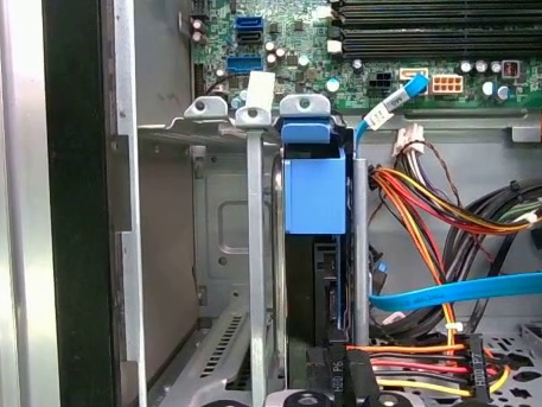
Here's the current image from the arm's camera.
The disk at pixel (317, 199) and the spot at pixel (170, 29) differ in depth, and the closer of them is the disk at pixel (317, 199).
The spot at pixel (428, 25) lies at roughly twenty-eight centimetres from the camera.
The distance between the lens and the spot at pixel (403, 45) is twenty-eight centimetres.
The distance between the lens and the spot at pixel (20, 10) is thirty-three centimetres.
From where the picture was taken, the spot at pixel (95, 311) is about sixteen centimetres away.
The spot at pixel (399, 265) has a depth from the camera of thirty-two centimetres.
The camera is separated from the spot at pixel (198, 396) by twenty centimetres.
